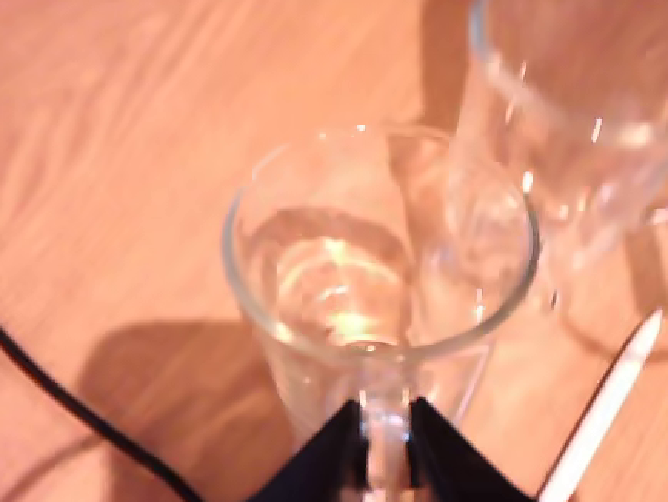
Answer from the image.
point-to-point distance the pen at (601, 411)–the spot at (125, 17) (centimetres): 25.8
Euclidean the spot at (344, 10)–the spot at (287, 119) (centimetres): 6.8
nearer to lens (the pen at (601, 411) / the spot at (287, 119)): pen at (601, 411)
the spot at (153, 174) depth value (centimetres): 28.2
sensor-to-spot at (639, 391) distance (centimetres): 24.9
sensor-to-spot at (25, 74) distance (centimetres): 30.2
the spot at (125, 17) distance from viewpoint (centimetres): 31.9
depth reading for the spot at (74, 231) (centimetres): 26.9
